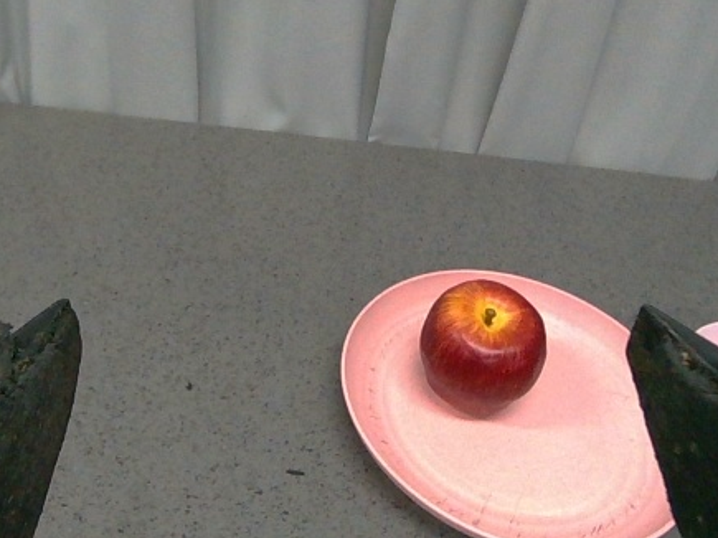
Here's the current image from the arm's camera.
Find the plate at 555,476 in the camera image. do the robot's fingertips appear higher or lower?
In the camera image, the robot's fingertips appear higher than the plate at 555,476.
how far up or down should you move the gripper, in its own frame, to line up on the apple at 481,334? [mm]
The gripper's vertical error to the apple at 481,334, expressed in its own frame, is 206 millimetres down.
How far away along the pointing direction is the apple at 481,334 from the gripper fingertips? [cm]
23.3 centimetres along the approach axis.
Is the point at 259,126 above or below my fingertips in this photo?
The point at 259,126 appears above the fingertips in the photo.
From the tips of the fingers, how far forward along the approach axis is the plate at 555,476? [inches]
About 7.3 inches along the axis.
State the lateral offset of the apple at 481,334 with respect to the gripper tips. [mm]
Just about 109 millimetres to the right.
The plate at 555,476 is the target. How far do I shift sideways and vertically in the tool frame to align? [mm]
The gripper should go 155 millimetres to the right and 279 millimetres down.
